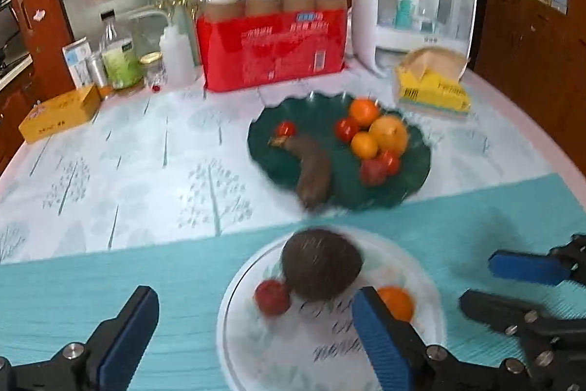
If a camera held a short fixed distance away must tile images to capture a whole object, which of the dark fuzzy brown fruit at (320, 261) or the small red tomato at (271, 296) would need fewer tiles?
the small red tomato
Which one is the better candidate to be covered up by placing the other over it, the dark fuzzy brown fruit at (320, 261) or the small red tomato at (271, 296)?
the small red tomato
